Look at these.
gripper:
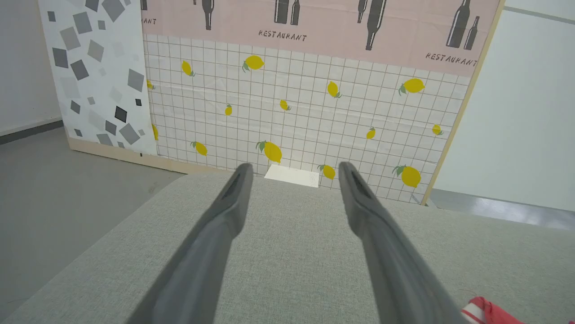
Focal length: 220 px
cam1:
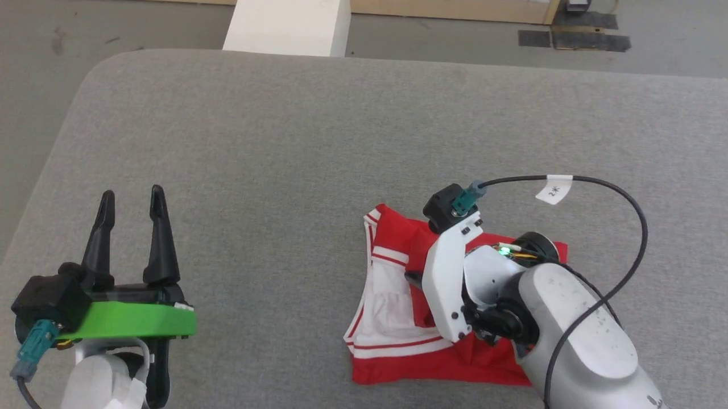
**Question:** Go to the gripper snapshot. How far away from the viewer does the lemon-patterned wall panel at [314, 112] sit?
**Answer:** 882 millimeters.

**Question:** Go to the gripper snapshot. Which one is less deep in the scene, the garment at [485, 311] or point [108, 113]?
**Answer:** The garment at [485, 311].

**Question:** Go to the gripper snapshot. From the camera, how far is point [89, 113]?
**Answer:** 1081 millimeters.

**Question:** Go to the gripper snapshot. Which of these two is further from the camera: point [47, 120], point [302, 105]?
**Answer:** Point [47, 120].

